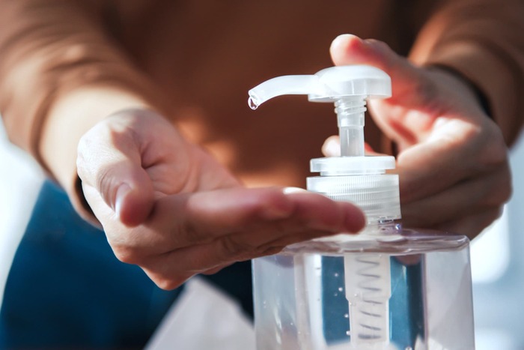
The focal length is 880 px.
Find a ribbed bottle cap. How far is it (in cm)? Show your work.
Location: (359, 184)
Opposite edges: (311, 166), (400, 200)
Apparent span = sqrt((400 - 311)^2 + (200 - 166)^2) = 95 px
True span: about 3.4 cm
Distance = focal length * true span / apparent span = 880 * 3.4 / 95 = 31.5 cm
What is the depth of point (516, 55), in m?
0.46
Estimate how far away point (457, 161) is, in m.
0.37
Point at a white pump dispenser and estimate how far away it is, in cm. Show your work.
Location: (350, 122)
Opposite edges: (316, 74), (385, 219)
Apparent span = sqrt((385 - 316)^2 + (219 - 74)^2) = 161 px
True span: about 5.8 cm
Distance = focal length * true span / apparent span = 880 * 5.8 / 161 = 31.7 cm
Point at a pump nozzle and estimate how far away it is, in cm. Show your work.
Location: (282, 88)
Opposite edges: (249, 97), (317, 79)
Apparent span = sqrt((317 - 249)^2 + (97 - 79)^2) = 70 px
True span: about 2.5 cm
Distance = focal length * true span / apparent span = 880 * 2.5 / 70 = 31.4 cm
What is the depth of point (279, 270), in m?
0.35
